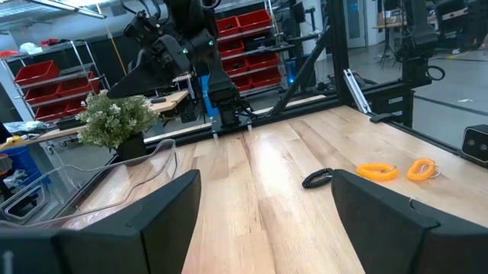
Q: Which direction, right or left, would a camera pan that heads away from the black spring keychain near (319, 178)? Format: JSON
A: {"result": "left"}
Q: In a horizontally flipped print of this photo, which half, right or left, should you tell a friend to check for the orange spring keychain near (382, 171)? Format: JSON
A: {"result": "left"}
